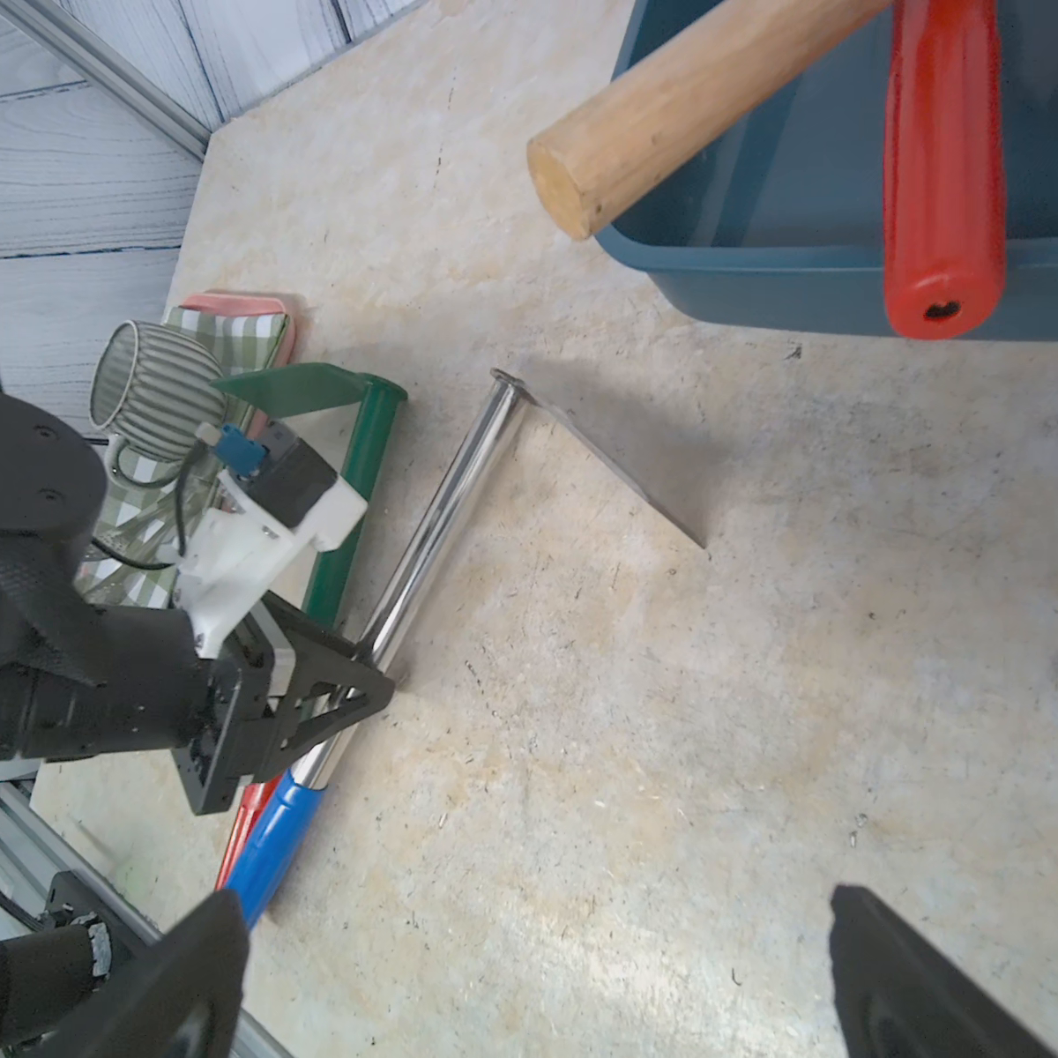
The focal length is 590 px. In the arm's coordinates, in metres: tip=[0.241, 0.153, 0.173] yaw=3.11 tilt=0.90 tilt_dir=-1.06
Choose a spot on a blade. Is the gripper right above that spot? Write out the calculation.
Blade: pixel (621, 471)
Where the gripper would land: (778, 805)
Offset right in the image ≈ -0.058 m
Offset up in the image ≈ 0.139 m
Image right, in the arm's axes = (cos(yaw), sin(yaw)) = (cos(3.11), sin(3.11)) = (-1.000, 0.032)
Image up, in the arm's axes = (-sin(yaw), cos(yaw)) = (-0.032, -1.000)
Move = offset right × image right + offset up × image up = -0.058 × (-1.000, 0.032) + 0.139 × (-0.032, -1.000) = (0.054, -0.141) m
Goal = tip + move = (0.241, 0.153) + (0.054, -0.141) = (0.295, 0.012) m
Length of the move = √(0.054² + (-0.141)²) = 0.151 m
Lined up (within 0.02 m)? 0.151 ≥ 0.02, so no
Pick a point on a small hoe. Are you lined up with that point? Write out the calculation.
Small hoe: pixel (440, 523)
Where the gripper would land: (778, 805)
Offset right in the image ≈ -0.160 m
Offset up in the image ≈ 0.127 m
Image right, in the arm's axes = (cos(yaw), sin(yaw)) = (cos(3.11), sin(3.11)) = (-1.000, 0.032)
Image up, in the arm's axes = (-sin(yaw), cos(yaw)) = (-0.032, -1.000)
Move = offset right × image right + offset up × image up = -0.160 × (-1.000, 0.032) + 0.127 × (-0.032, -1.000) = (0.156, -0.132) m
Goal = tip + move = (0.241, 0.153) + (0.156, -0.132) = (0.397, 0.021) m
Length of the move = √(0.156² + (-0.132)²) = 0.204 m
Lined up (within 0.02 m)? 0.204 ≥ 0.02, so no
